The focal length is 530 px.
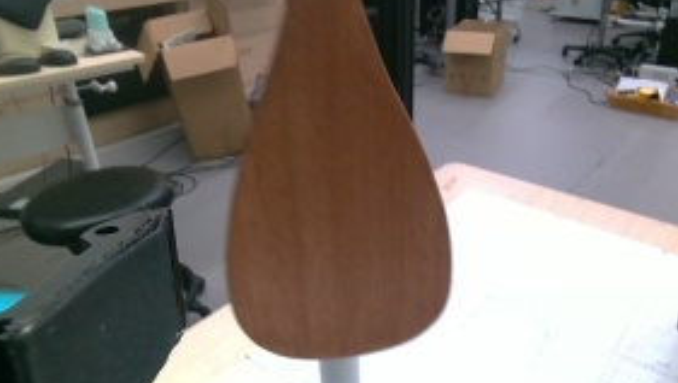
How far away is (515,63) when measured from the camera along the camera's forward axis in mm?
3621

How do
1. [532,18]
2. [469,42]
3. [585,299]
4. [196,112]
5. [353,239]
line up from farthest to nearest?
[532,18] > [469,42] > [196,112] > [585,299] > [353,239]

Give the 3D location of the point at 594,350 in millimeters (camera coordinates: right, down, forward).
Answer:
(227, 141, 444)

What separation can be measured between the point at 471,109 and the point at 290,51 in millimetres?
2825

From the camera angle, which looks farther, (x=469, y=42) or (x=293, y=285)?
(x=469, y=42)

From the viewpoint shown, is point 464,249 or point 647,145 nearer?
point 464,249

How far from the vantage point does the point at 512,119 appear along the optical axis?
2.683 meters

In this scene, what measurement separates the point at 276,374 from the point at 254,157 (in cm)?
33.5

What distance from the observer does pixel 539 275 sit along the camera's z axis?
1.789 ft

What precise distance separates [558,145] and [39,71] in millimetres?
2030

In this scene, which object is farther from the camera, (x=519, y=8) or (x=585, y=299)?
(x=519, y=8)

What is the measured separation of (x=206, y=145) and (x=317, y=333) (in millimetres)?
2297

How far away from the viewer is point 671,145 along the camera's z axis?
2306 millimetres

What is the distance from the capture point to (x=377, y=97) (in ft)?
0.488

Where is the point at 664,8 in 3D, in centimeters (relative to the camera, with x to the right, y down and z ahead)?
(229.8, -129.6, 352.9)

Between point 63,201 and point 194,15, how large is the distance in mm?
1608

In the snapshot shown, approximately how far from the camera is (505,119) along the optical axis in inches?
105.83

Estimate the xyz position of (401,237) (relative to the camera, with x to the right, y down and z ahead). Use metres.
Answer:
(0.021, 0.015, 0.169)

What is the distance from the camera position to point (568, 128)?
8.319ft

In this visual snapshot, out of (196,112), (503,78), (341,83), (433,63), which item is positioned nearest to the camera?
(341,83)

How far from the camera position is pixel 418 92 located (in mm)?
3138

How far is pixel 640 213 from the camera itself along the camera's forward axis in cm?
180.3

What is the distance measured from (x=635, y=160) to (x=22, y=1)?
7.469ft
